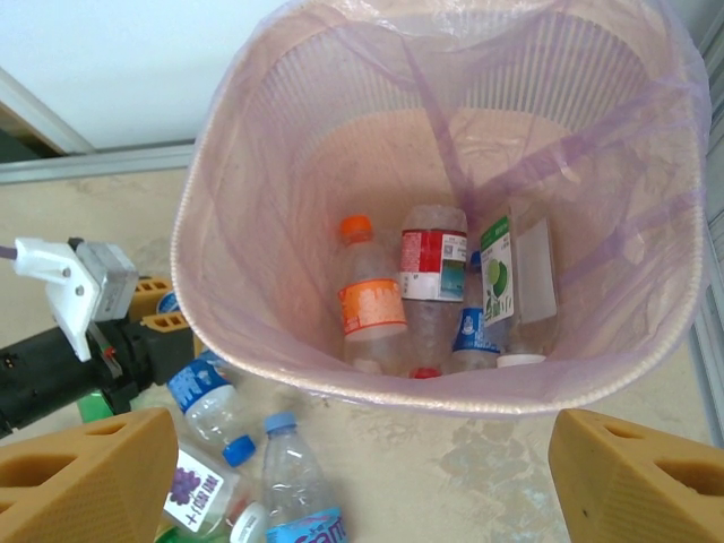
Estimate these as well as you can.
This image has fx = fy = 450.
### is the orange-capped bottle at pixel 368,294 left or right of the green-labelled bottle at pixel 498,266 in this picture?
a. right
b. left
b

### How should the green-labelled bottle at pixel 498,266 be displaced, using the camera's left/right, up/down and forward/back directions, so that it sits where the red-labelled bottle at pixel 432,251 is?
a. 6.0 centimetres to the left, then 1.3 centimetres up, then 0.6 centimetres back
b. 6.0 centimetres to the right, then 1.3 centimetres up, then 0.6 centimetres back
a

